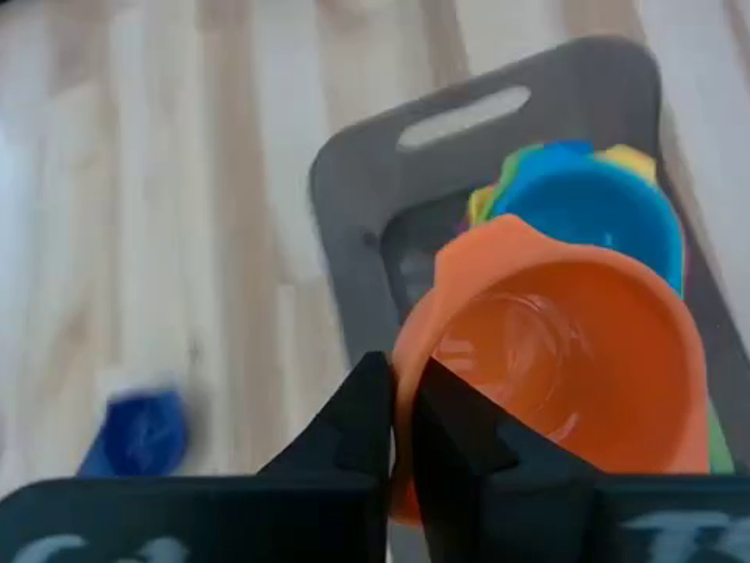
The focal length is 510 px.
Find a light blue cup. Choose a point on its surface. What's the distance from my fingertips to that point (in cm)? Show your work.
Where the fingertips would meet: pixel (395, 376), depth ≈ 11.0 cm
Light blue cup: pixel (574, 194), depth ≈ 18.8 cm
Ahead = object depth − fingertip depth = 18.8 − 11.0 = 7.8 cm
Right of the fingertips ≈ 7.4 cm
Down from the fingertips ≈ -5.4 cm
Total distance = √(ahead² + right² + down²) = √(7.8² + 7.4² + (-5.4)²) = 12.0 cm
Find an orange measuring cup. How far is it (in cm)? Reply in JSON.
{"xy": [547, 318], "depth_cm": 12.6}
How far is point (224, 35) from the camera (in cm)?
34.2
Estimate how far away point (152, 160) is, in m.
0.340
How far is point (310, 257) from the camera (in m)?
0.290
